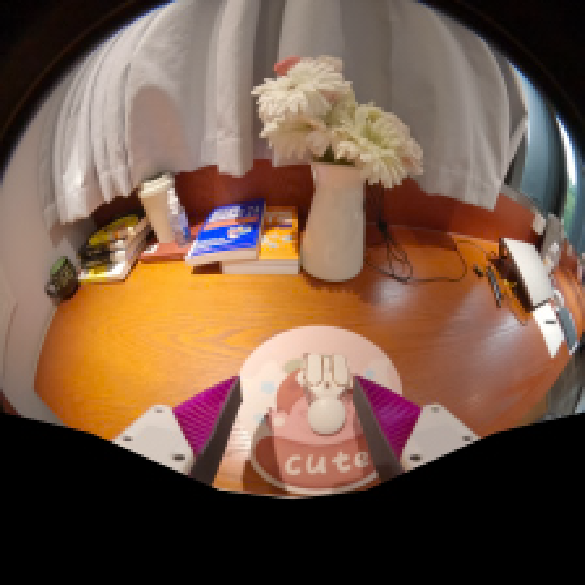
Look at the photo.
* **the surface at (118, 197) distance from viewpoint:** 48 centimeters
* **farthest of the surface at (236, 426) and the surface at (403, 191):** the surface at (403, 191)
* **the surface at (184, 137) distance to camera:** 35 centimeters
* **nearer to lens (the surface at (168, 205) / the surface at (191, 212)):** the surface at (168, 205)
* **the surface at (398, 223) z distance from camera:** 58 centimeters
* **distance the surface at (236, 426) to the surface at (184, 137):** 53 centimeters
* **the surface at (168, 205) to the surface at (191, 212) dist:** 16 centimeters
